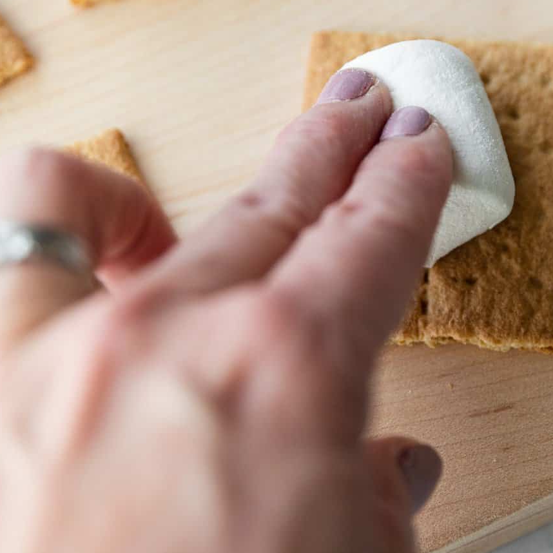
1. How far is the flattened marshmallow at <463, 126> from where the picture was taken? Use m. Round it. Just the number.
0.30
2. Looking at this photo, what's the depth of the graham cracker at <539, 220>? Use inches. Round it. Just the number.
13
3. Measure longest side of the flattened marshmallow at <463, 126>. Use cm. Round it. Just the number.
4
